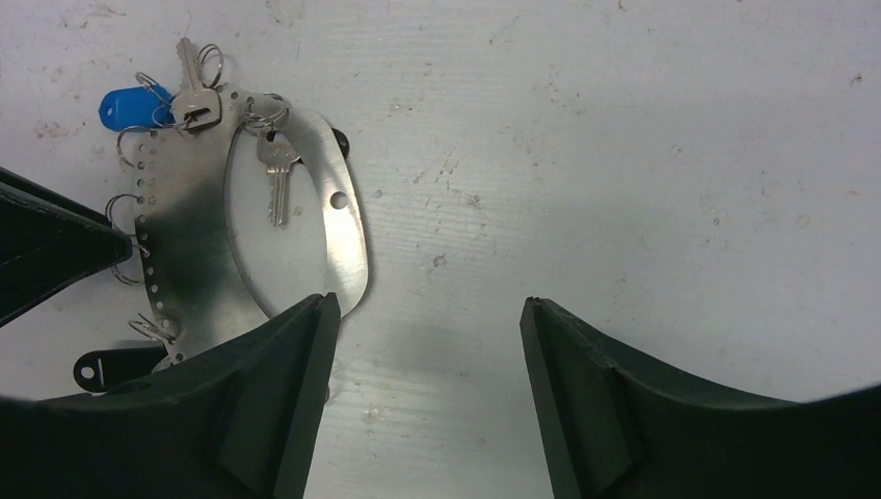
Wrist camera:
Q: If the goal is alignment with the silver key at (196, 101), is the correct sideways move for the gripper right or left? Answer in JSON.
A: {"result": "left"}
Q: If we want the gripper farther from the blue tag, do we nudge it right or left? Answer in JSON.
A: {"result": "right"}
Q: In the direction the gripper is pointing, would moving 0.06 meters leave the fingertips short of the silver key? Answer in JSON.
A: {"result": true}
